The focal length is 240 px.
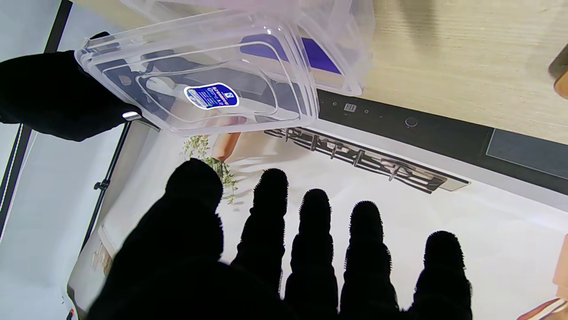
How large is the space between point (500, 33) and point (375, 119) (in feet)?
1.152

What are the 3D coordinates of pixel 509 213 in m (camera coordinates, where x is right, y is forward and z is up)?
(0.345, 0.378, -0.083)

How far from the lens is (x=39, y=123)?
0.249m

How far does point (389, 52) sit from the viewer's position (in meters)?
0.279

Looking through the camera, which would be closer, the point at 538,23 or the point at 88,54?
the point at 538,23

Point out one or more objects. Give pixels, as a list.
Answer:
- lid (208,84)

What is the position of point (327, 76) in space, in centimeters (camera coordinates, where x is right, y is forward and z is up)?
(3.9, 25.9, 9.0)

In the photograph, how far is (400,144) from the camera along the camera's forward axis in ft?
1.614

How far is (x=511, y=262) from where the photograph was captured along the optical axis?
365mm

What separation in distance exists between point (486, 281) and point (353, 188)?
9.87 inches

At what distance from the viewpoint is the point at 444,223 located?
412 millimetres

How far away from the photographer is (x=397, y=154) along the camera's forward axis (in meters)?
0.487

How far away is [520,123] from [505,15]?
23.7 centimetres

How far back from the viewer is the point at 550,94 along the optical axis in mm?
228

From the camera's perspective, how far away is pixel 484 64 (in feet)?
0.736

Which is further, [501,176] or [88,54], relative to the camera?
[501,176]

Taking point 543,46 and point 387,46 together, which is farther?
point 387,46

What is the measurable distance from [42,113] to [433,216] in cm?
55.5
